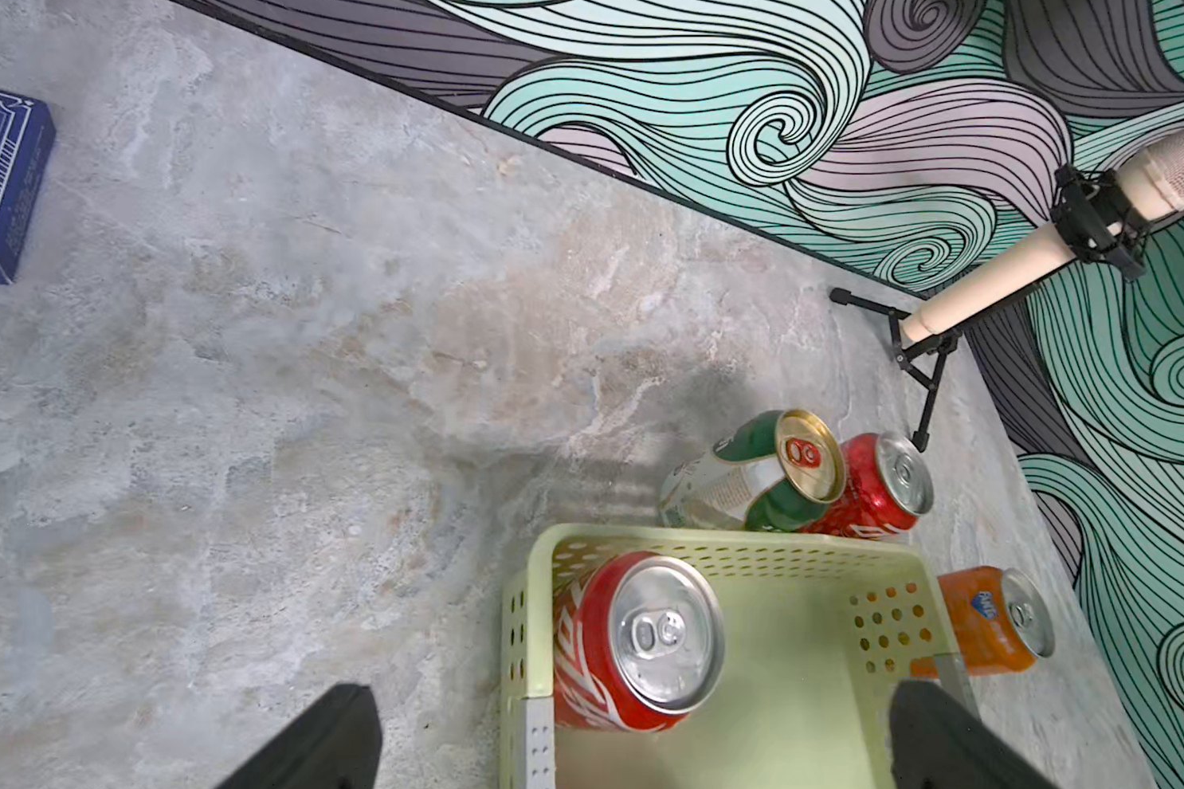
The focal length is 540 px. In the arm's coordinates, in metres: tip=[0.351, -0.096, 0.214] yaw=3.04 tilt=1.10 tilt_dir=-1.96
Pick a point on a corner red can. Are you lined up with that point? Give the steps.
Corner red can: at (639, 646)
Where the gripper would land, going straight down: (412, 741)
Offset right in the picture ≈ 0.056 m
Offset up in the picture ≈ 0.027 m
Picture right, in the arm's axes = (cos(yaw), sin(yaw)) = (cos(3.04), sin(3.04)) = (-0.995, 0.101)
Picture up, in the arm's axes = (-sin(yaw), cos(yaw)) = (-0.101, -0.995)
Move = offset right * picture right + offset up * picture up = 0.056 * (-0.995, 0.101) + 0.027 * (-0.101, -0.995) = (-0.058, -0.021) m
Goal = tip + move = (0.351, -0.096) + (-0.058, -0.021) = (0.293, -0.117) m
Length of the move = sqrt((-0.058)^2 + (-0.021)^2) = 0.062 m
Lined up (within 0.02 m)? 0.062 >= 0.02, so no
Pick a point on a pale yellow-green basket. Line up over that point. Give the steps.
Pale yellow-green basket: at (766, 776)
Where the gripper would land, going straight down: (412, 741)
Offset right in the picture ≈ 0.215 m
Offset up in the picture ≈ -0.015 m
Picture right, in the arm's axes = (cos(yaw), sin(yaw)) = (cos(3.04), sin(3.04)) = (-0.995, 0.101)
Picture up, in the arm's axes = (-sin(yaw), cos(yaw)) = (-0.101, -0.995)
Move = offset right * picture right + offset up * picture up = 0.215 * (-0.995, 0.101) + (-0.015) * (-0.101, -0.995) = (-0.212, 0.037) m
Goal = tip + move = (0.351, -0.096) + (-0.212, 0.037) = (0.139, -0.059) m
Length of the move = sqrt((-0.212)^2 + 0.037^2) = 0.215 m
Lined up to begin with (within 0.02 m)? 0.215 >= 0.02, so no
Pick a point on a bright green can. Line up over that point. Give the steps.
Bright green can: at (766, 480)
Where the gripper would land, going straight down: (412, 741)
Offset right in the picture ≈ 0.145 m
Offset up in the picture ≈ 0.115 m
Picture right, in the arm's axes = (cos(yaw), sin(yaw)) = (cos(3.04), sin(3.04)) = (-0.995, 0.101)
Picture up, in the arm's axes = (-sin(yaw), cos(yaw)) = (-0.101, -0.995)
Move = offset right * picture right + offset up * picture up = 0.145 * (-0.995, 0.101) + 0.115 * (-0.101, -0.995) = (-0.156, -0.100) m
Goal = tip + move = (0.351, -0.096) + (-0.156, -0.100) = (0.195, -0.196) m
Length of the move = sqrt((-0.156)^2 + (-0.100)^2) = 0.185 m
Lined up to begin with (within 0.02 m)? 0.185 >= 0.02, so no
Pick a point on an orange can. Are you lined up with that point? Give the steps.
Orange can: at (1001, 620)
Where the gripper would land, going straight down: (412, 741)
Offset right in the picture ≈ 0.329 m
Offset up in the picture ≈ 0.064 m
Picture right, in the arm's axes = (cos(yaw), sin(yaw)) = (cos(3.04), sin(3.04)) = (-0.995, 0.101)
Picture up, in the arm's axes = (-sin(yaw), cos(yaw)) = (-0.101, -0.995)
Move = offset right * picture right + offset up * picture up = 0.329 * (-0.995, 0.101) + 0.064 * (-0.101, -0.995) = (-0.334, -0.030) m
Goal = tip + move = (0.351, -0.096) + (-0.334, -0.030) = (0.017, -0.126) m
Length of the move = sqrt((-0.334)^2 + (-0.030)^2) = 0.335 m
Lined up (within 0.02 m)? 0.335 >= 0.02, so no
